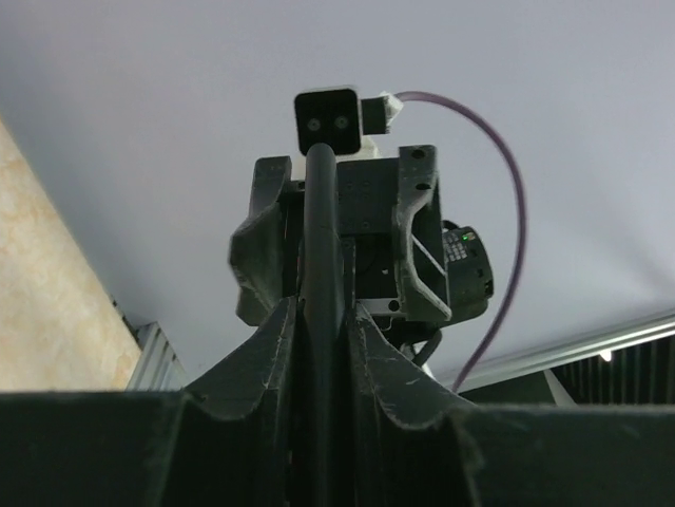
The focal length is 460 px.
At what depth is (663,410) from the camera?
3.6 centimetres

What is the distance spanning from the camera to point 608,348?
0.865 meters

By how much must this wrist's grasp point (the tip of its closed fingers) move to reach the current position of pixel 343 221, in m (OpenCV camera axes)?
(0.009, -0.037, 0.109)

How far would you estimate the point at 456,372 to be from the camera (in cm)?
87.5

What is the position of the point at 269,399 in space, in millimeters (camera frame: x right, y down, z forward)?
(-12, 25, 77)

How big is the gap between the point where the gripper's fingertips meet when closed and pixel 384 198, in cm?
12.9

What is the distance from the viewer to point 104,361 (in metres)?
0.594

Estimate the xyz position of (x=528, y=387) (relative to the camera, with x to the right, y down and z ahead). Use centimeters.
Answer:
(40.0, 27.9, 96.4)

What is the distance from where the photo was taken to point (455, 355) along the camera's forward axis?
2.811 ft

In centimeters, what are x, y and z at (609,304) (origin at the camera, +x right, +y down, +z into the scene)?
(49.1, 9.3, 83.7)

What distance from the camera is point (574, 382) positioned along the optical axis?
419.6cm

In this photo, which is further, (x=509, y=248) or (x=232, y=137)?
(x=509, y=248)

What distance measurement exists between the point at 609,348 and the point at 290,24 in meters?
0.791

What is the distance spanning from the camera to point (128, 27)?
0.566m

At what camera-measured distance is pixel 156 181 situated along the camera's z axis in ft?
2.157

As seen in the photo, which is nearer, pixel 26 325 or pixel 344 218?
pixel 344 218

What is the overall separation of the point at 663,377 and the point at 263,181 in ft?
12.254

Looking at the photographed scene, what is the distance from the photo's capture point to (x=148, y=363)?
701 mm

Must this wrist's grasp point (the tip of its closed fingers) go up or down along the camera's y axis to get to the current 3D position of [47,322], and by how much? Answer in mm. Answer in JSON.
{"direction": "down", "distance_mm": 60}

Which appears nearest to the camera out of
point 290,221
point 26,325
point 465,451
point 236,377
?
point 465,451

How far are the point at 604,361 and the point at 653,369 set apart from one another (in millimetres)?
595

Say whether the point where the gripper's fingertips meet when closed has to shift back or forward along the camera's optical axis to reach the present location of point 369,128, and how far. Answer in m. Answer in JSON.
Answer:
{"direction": "forward", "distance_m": 0.149}

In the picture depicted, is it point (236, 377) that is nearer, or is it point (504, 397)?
point (236, 377)

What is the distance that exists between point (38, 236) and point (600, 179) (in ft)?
2.619

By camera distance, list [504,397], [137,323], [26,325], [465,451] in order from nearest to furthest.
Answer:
[465,451] → [26,325] → [137,323] → [504,397]

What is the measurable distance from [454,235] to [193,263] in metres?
0.505

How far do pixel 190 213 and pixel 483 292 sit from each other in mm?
494
